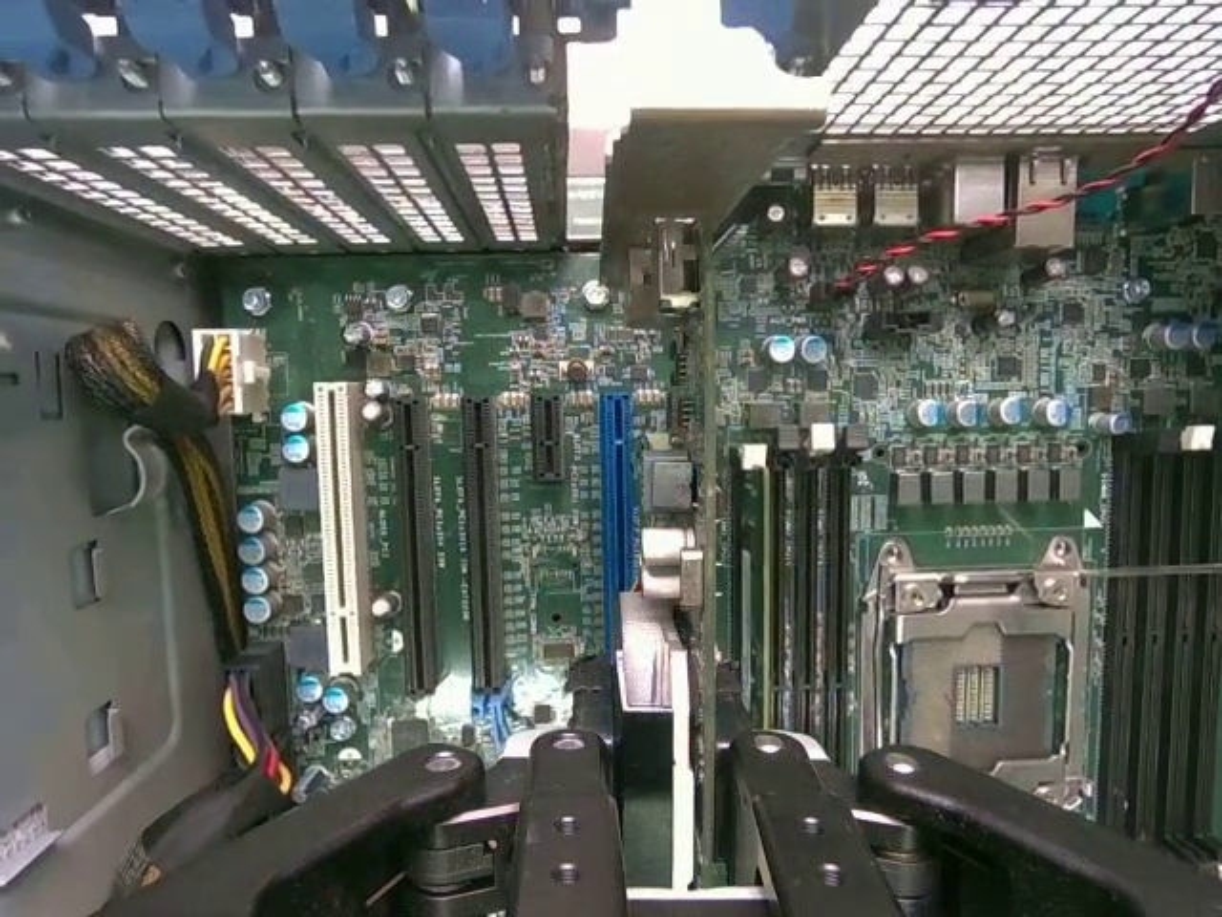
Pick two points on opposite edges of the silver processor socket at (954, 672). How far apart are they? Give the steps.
Real size: about 7.5 cm
Endpoints: (862, 672), (1085, 672)
Size in the image = 1085 - 862 = 223 px
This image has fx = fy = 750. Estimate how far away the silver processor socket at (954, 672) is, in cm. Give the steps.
Depth = focal length * real size / size in the image = 750 * 7.5 / 223 = 25.2 cm
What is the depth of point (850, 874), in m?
0.08
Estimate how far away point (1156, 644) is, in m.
0.24
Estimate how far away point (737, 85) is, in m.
0.09
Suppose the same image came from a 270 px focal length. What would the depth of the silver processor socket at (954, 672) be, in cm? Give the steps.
Depth = focal length * real size / size in the image = 270 * 7.5 / 223 = 9.1 cm
